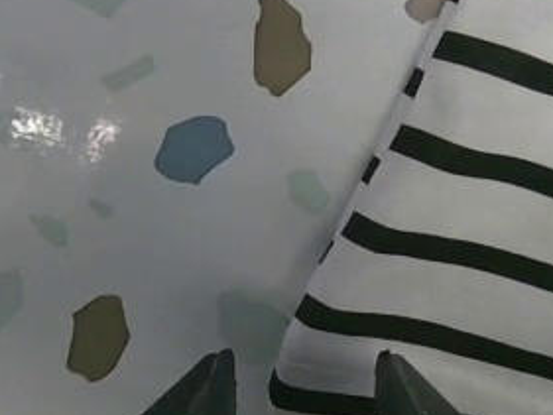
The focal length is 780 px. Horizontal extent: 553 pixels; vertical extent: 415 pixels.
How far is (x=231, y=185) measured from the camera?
6.10 inches

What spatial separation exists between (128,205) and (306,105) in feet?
0.132

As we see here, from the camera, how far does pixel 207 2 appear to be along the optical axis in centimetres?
14.6

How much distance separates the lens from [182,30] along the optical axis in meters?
0.148

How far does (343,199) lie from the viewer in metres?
0.155

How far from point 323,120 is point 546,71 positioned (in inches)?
1.71

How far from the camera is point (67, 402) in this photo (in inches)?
6.59

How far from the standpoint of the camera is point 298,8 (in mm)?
146

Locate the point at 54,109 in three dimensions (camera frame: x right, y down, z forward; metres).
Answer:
(-0.042, -0.018, 0.151)

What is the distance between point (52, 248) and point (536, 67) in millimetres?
102

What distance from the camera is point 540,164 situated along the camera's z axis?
15.3 cm

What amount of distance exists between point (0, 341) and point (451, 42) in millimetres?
110

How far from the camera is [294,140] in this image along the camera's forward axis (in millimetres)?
153

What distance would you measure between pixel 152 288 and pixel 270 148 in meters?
0.038

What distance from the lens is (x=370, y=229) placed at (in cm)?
15.7

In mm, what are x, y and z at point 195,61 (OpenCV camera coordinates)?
(-15, -27, 149)

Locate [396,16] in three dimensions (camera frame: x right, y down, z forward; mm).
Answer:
(22, -35, 147)

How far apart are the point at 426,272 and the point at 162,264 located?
0.054 meters
